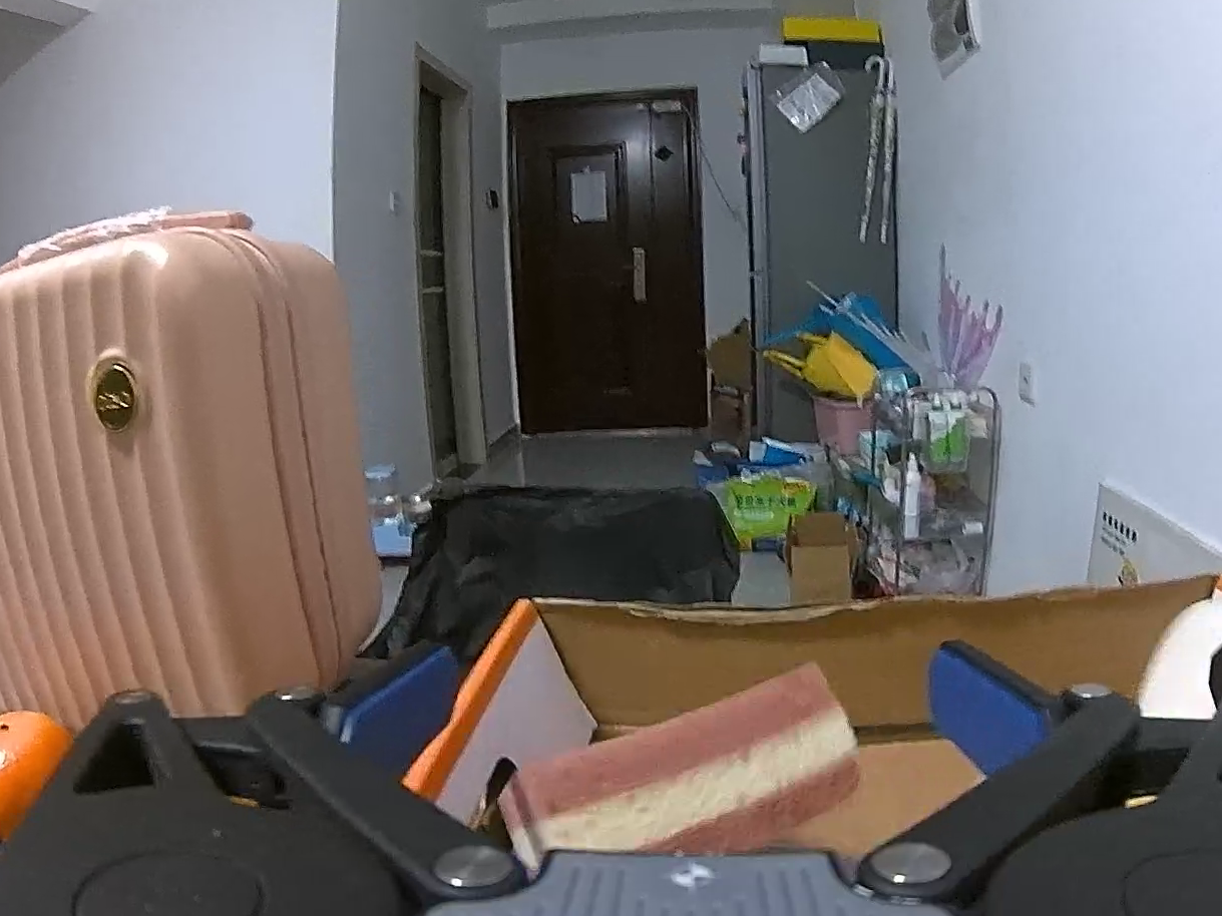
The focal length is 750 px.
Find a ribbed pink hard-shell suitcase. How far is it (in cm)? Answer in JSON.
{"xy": [133, 479], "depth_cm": 22.6}
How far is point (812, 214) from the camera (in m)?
2.70
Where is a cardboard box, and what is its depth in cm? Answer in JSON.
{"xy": [818, 538], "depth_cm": 199.5}
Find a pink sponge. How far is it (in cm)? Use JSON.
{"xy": [668, 787], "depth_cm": 14.7}
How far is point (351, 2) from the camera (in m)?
2.15
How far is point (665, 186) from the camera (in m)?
4.36
